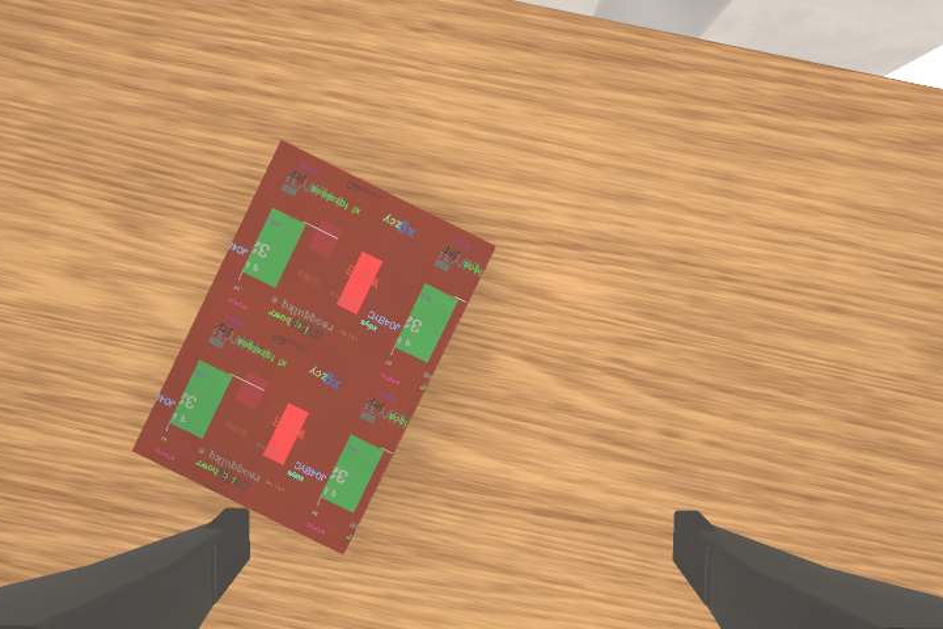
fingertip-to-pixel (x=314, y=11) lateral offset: 9.2 centimetres to the left
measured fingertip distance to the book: 23.2 centimetres
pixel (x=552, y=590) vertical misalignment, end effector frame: 13.8 centimetres down
